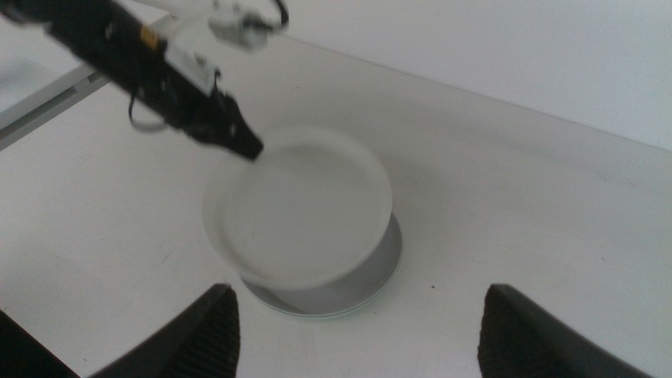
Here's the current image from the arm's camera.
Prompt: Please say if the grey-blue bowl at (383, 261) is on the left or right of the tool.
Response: Looks like right.

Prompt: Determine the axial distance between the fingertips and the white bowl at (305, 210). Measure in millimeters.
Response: Around 353 millimeters forward.

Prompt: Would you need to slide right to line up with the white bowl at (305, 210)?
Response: No.

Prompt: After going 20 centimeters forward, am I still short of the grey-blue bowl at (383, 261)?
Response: Yes.

